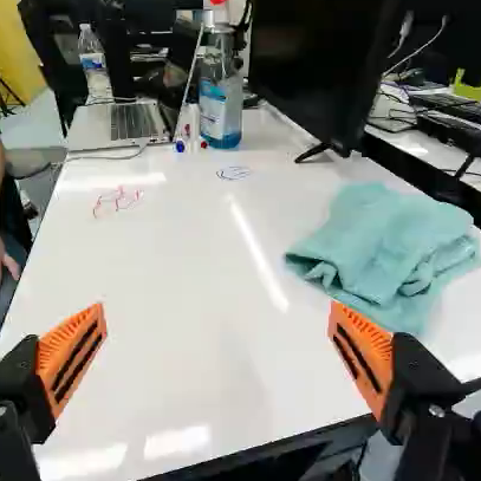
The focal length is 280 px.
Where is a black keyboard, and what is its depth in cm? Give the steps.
Location: (131, 119)
Opposite edges: (111, 122), (154, 122)
Apparent size = 154 - 111 = 43 px
Real size ≈ 10.6 cm
Distance = focal length * real size / apparent size = 280 * 10.6 / 43 = 69.0 cm
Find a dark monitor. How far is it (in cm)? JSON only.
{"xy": [327, 10], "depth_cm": 45.7}
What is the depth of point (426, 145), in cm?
60.8
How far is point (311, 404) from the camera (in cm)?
21.3
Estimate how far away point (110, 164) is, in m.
0.545
